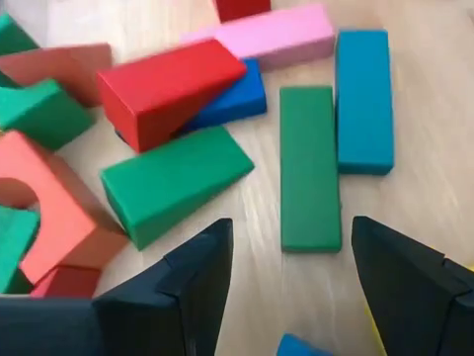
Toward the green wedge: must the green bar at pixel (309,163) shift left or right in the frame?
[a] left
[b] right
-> [a]
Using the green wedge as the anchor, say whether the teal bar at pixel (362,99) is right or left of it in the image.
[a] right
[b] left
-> [a]
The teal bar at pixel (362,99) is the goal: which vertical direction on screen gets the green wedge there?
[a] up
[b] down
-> [a]
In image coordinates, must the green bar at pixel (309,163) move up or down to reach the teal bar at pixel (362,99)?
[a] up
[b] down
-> [a]
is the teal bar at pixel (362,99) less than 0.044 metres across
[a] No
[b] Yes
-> [b]
